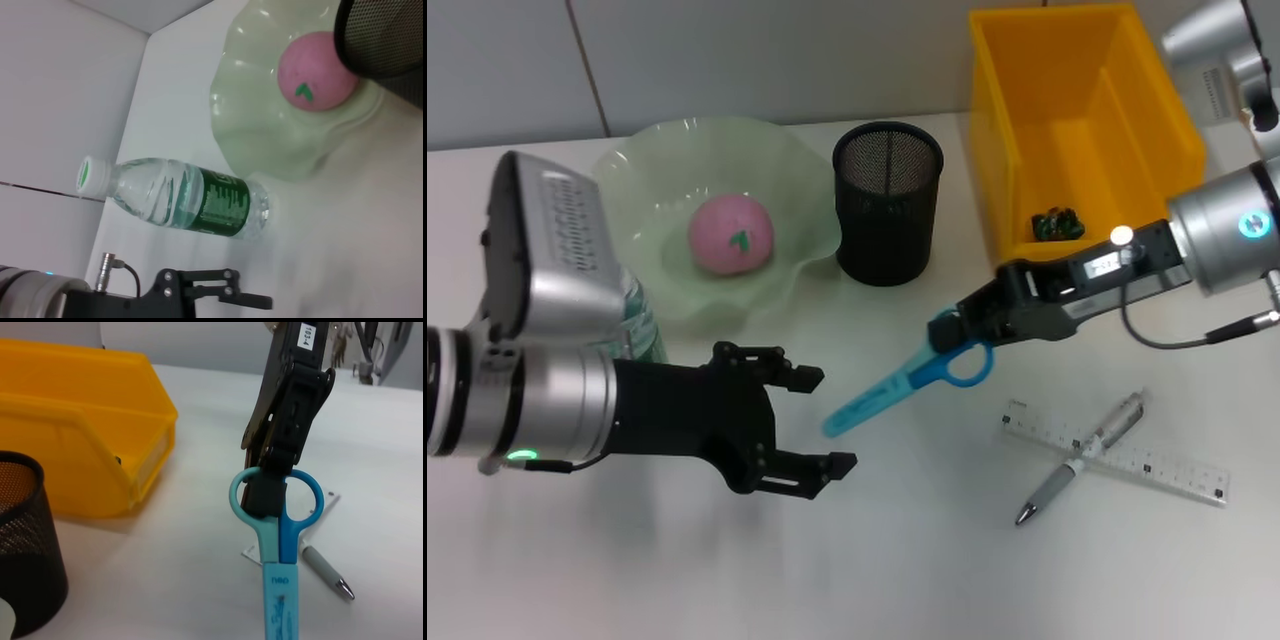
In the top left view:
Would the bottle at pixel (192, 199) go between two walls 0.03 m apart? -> No
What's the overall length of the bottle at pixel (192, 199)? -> About 17.8 cm
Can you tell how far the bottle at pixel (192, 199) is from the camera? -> About 34.1 cm
